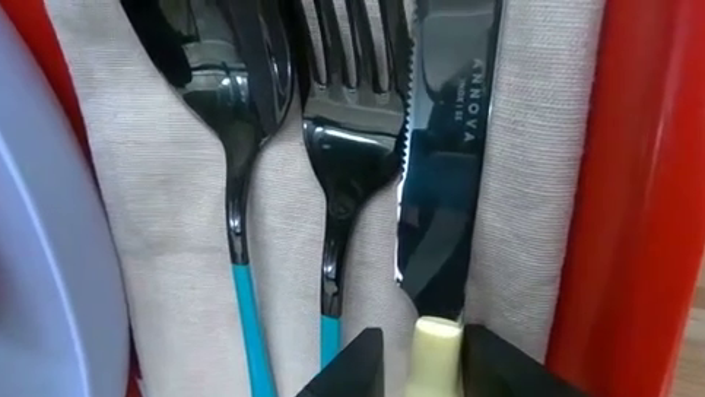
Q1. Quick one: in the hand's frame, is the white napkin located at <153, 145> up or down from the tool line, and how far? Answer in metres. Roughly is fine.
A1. up: 0.04 metres

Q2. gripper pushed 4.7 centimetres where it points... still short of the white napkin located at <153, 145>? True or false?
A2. false

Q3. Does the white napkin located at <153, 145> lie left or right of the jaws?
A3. left

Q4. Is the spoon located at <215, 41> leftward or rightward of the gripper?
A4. left

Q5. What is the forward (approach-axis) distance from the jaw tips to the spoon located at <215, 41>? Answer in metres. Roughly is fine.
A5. about 0.01 metres

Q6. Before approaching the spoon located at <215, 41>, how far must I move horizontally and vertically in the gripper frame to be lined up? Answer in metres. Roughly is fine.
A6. left: 0.04 metres, then up: 0.06 metres

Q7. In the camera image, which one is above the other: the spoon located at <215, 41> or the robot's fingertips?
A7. the spoon located at <215, 41>

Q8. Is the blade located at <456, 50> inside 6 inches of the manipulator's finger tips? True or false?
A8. true

